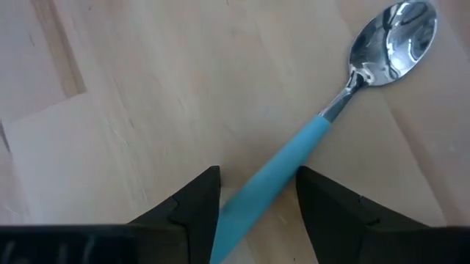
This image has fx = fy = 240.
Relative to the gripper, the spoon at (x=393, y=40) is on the right.
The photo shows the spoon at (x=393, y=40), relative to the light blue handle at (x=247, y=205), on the right.
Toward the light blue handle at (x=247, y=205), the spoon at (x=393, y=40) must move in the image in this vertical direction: down.
